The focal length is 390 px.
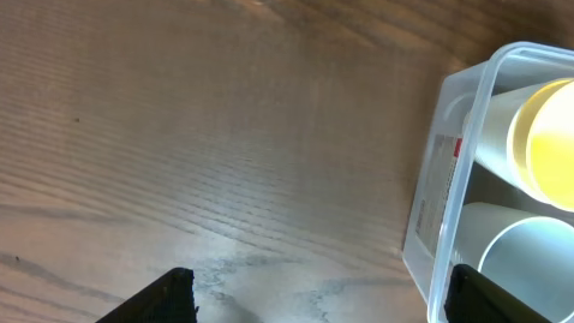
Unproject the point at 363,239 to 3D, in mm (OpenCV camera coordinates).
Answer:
(64, 65, 327)

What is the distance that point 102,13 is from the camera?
301mm

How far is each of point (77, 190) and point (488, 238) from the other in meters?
0.306

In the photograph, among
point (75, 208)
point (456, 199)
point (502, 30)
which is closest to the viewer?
point (456, 199)

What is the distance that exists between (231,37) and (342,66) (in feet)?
0.296

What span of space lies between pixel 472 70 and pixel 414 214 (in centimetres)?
12.3

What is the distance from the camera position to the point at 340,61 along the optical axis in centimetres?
30.6

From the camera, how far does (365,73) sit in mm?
307

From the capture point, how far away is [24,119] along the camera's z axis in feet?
1.026

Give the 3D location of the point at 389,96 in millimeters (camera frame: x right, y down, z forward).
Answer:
(83, -53, 310)

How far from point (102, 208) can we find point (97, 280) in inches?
2.39

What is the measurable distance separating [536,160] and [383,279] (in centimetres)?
16.4

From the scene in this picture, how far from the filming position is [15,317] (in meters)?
0.336

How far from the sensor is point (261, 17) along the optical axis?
0.301 meters

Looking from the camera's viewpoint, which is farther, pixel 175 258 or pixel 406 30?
pixel 175 258

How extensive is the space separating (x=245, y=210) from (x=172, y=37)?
147 millimetres

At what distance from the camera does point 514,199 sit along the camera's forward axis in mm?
321

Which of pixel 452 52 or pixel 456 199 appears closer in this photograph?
pixel 456 199

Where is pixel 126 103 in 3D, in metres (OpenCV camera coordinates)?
(-0.124, -0.045, 0.311)

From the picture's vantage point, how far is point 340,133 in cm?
31.4

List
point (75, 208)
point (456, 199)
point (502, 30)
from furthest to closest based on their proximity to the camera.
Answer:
point (75, 208), point (502, 30), point (456, 199)

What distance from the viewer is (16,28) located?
303 mm

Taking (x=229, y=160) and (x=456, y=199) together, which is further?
(x=229, y=160)
